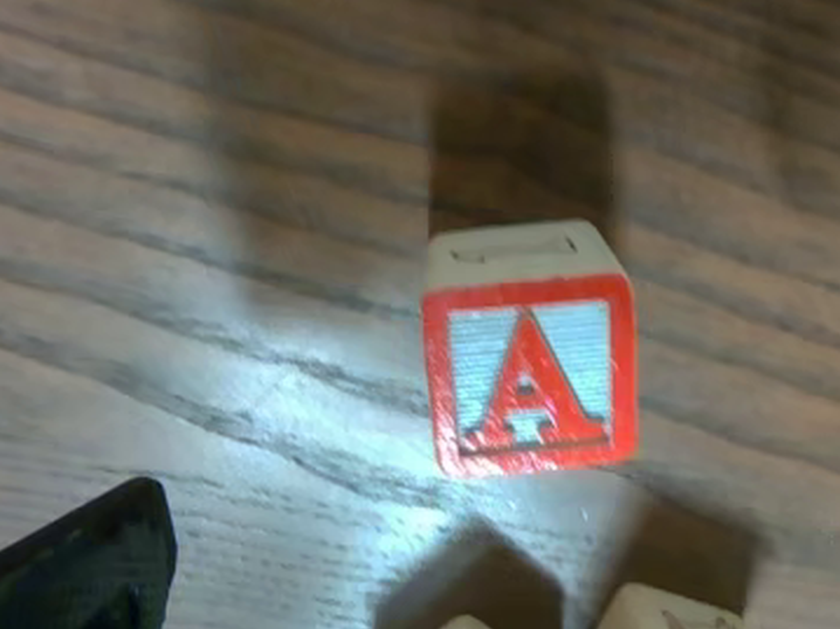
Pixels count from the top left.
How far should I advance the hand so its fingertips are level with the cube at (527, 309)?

2.0 centimeters

